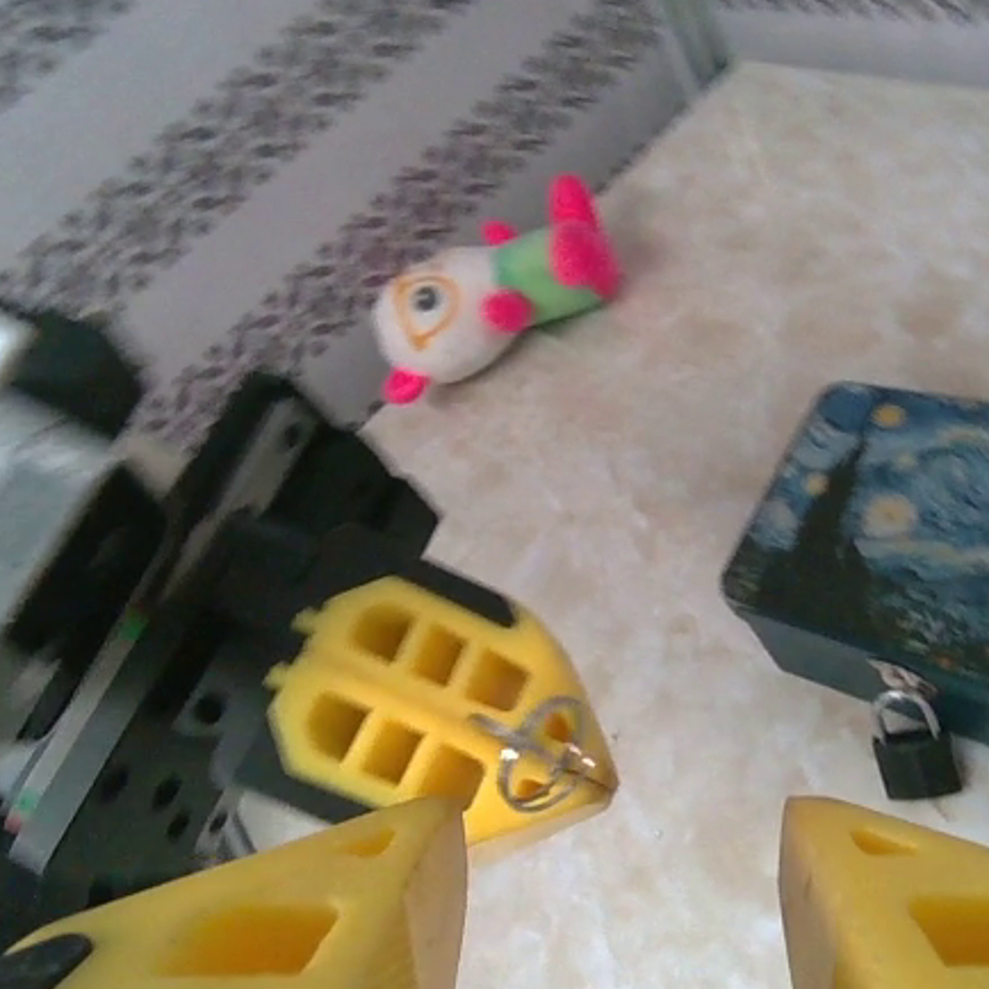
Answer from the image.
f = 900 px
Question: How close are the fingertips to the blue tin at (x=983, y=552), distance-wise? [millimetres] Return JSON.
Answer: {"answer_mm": 300}

